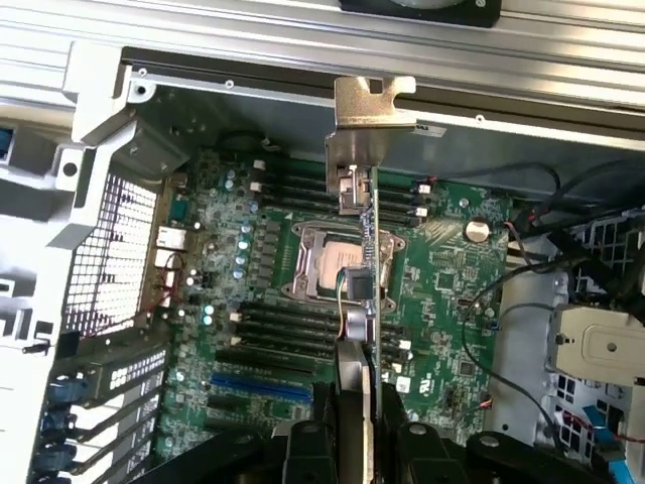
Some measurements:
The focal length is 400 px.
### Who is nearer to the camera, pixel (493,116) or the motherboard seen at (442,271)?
pixel (493,116)

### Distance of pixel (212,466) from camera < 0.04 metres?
no

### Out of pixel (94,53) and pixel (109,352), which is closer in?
pixel (94,53)

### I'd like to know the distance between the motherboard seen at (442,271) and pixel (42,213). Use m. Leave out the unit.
0.383

